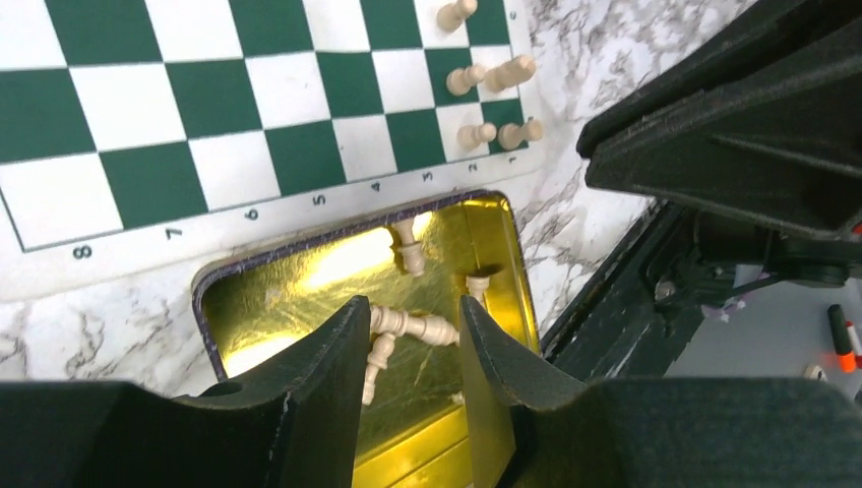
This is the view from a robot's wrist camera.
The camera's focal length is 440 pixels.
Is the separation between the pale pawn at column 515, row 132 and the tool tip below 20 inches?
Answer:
Yes.
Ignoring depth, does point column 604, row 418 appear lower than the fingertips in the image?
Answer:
Yes.
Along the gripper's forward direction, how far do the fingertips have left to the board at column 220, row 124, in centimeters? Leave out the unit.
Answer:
11.1
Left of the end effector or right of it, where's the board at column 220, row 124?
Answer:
left
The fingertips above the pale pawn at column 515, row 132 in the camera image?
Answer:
No.
